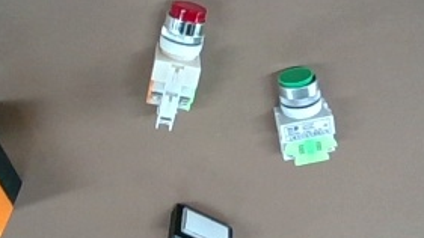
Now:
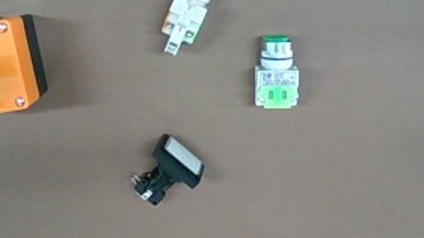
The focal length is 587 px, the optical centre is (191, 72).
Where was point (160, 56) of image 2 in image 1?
[153, 123]
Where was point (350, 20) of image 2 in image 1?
[388, 29]
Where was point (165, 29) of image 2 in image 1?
[151, 99]
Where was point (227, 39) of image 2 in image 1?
[232, 84]
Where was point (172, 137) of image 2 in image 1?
[187, 208]
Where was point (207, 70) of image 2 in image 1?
[214, 123]
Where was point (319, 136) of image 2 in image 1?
[365, 170]
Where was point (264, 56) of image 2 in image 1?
[285, 104]
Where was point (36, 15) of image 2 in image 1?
out of view
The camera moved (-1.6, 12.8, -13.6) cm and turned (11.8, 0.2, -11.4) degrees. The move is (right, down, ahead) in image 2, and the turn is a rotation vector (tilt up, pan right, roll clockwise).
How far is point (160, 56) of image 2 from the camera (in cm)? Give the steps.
Match in image 1: (153, 123)
Lens distortion: small
Without the rotation = (153, 123) rotated by (-11.8, -0.2, 11.4) degrees = (127, 239)
Disparity in y = 239 - 56 = 183 px
Pixels from centre = 239 - 72 = 167 px
Depth = (focal length * move down - pixels from centre * move ahead) / disparity = (587 * 12.8 - 167 * (-13.6)) / 183 = (7513.6 - (-2271.2)) / 183 = 9784.8 / 183 = 53.5 cm
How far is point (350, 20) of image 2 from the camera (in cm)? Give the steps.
Match in image 1: (388, 29)
Lens distortion: small
Without the rotation = (388, 29) rotated by (-11.8, -0.2, 11.4) degrees = (381, 190)
Disparity in y = 190 - 20 = 170 px
Pixels from centre = 190 - 72 = 118 px
Depth = (focal length * move down - pixels from centre * move ahead) / disparity = (587 * 12.8 - 118 * (-13.6)) / 170 = (7513.6 - (-1604.8)) / 170 = 9118.4 / 170 = 53.6 cm
